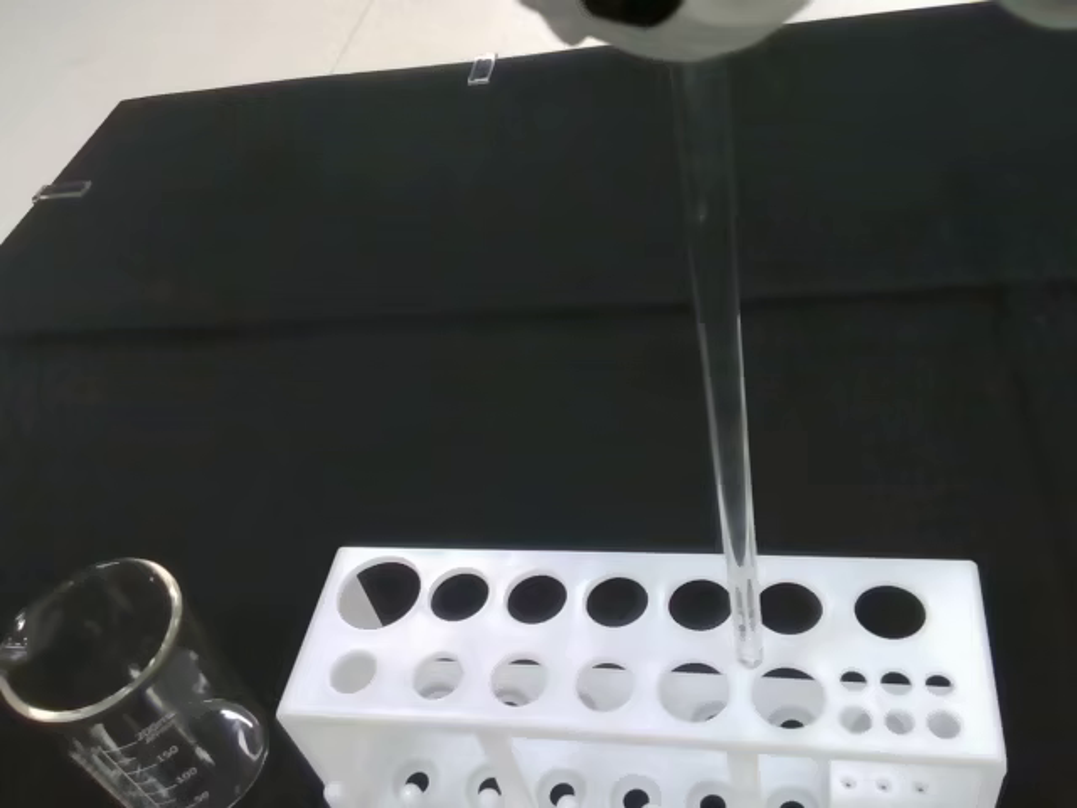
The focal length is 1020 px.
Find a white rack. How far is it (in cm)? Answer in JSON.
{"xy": [404, 714], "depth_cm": 33.9}
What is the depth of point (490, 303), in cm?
63.2
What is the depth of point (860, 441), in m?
0.501
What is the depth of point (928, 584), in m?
0.341
